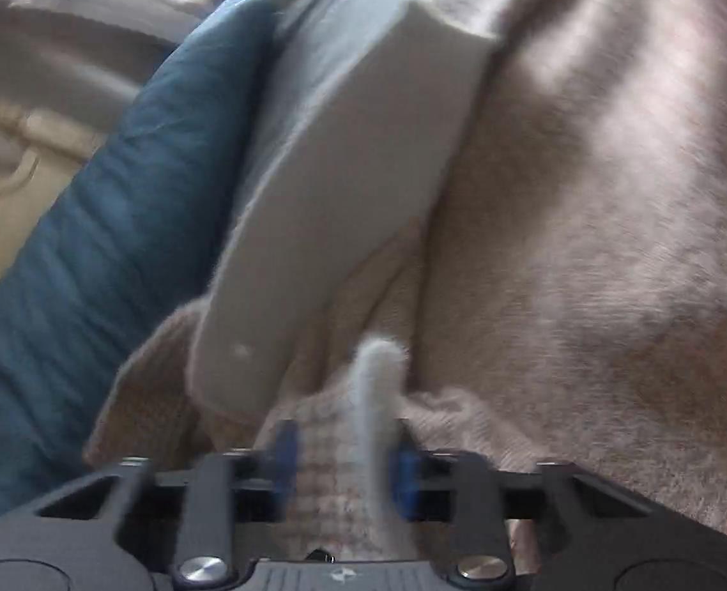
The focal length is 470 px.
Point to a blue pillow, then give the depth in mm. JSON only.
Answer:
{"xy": [80, 276], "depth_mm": 539}

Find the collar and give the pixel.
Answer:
[348, 167]

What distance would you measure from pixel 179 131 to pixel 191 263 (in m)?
0.211

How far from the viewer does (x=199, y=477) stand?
83mm

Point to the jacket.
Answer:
[635,199]

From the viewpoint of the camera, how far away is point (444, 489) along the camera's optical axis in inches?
3.33

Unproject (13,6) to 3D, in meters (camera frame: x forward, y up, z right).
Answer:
(0.983, 0.931, -1.079)

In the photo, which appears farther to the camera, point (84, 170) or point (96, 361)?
point (84, 170)

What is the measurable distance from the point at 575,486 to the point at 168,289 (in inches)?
23.65

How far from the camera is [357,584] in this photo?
0.056 metres

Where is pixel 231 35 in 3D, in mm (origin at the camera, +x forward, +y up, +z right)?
(753, 475, -233)

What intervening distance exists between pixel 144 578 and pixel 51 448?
56.5 cm

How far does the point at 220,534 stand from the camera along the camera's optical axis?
0.211 feet

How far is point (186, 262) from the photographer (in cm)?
61.4

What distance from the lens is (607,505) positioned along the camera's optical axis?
0.237ft

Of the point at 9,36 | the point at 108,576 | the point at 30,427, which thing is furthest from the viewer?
the point at 9,36

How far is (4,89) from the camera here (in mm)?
1141

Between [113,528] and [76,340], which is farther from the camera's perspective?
[76,340]

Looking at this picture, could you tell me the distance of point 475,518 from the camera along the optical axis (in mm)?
71

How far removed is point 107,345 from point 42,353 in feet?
0.297
